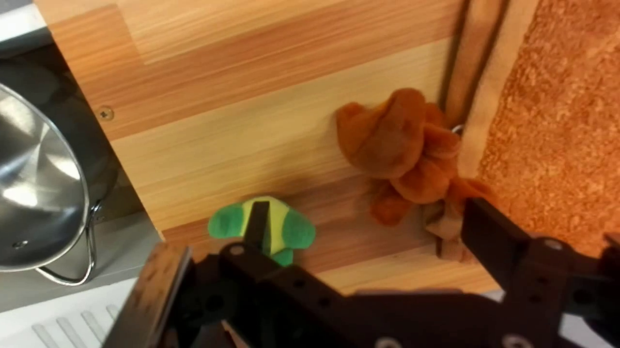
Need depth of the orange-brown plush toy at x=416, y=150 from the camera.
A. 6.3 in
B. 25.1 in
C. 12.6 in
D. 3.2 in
A. 6.3 in
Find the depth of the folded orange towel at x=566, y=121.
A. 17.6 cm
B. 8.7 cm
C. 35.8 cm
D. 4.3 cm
A. 17.6 cm
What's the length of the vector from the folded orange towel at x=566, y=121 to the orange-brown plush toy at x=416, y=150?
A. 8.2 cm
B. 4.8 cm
A. 8.2 cm
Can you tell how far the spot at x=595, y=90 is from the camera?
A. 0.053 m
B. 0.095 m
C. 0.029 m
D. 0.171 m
D. 0.171 m
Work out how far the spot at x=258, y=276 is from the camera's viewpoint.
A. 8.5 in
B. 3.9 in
B. 3.9 in
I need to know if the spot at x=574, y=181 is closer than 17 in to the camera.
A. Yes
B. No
A. Yes
